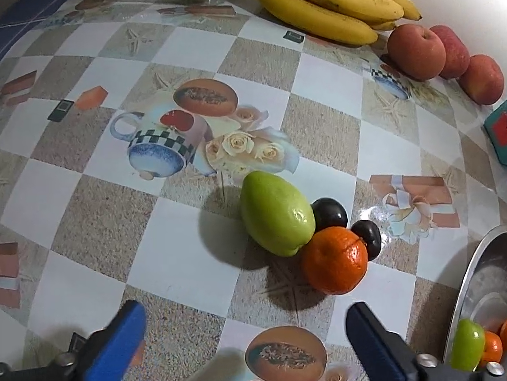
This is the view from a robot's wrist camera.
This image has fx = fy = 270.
(1) gripper aperture needed for the green fruit at (276, 213) in m? Number only.
Solution: 0.050
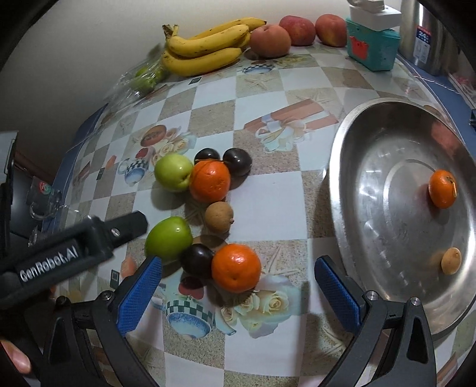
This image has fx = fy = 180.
(2) gripper aperture needed for the small tan fruit at (219, 214) in m? Number only.
Solution: 0.023
